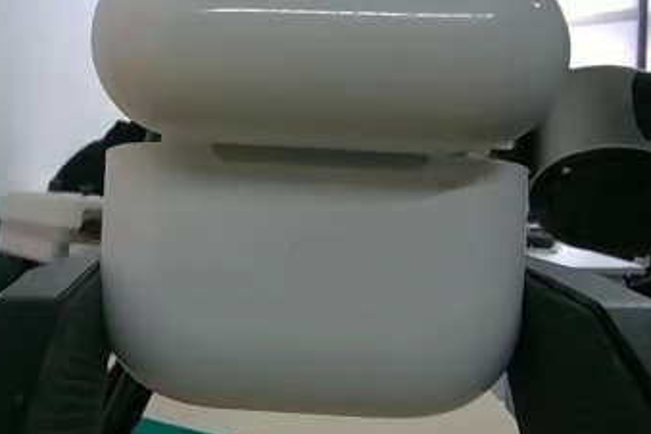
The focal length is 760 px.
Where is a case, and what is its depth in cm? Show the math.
Position in the image: (315, 217)
Edge pixels: (105, 172), (527, 191)
Size in pixels = √((527 − 105)² + (191 − 172)²) = 422 px
True size ≈ 4.9 cm
Depth = focal length × true size / size in pixels = 760 × 4.9 / 422 = 8.8 cm
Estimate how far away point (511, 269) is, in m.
0.087
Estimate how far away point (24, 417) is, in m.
0.064
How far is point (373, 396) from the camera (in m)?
0.087
